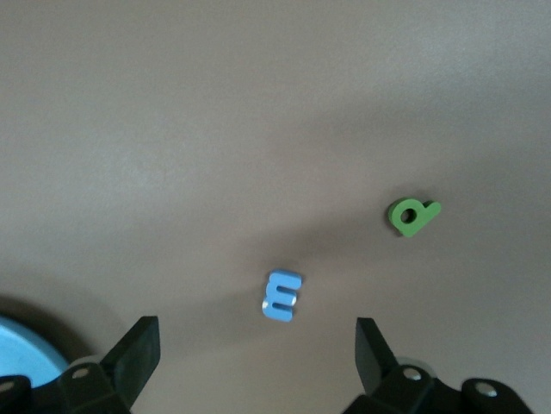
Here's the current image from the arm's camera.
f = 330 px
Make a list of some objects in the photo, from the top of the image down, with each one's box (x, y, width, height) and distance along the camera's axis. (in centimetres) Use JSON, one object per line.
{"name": "green plastic letter", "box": [388, 198, 53, 39], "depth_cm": 23.9}
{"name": "blue letter m", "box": [263, 270, 38, 52], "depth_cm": 24.8}
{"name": "blue round object", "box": [0, 317, 68, 70], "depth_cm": 27.0}

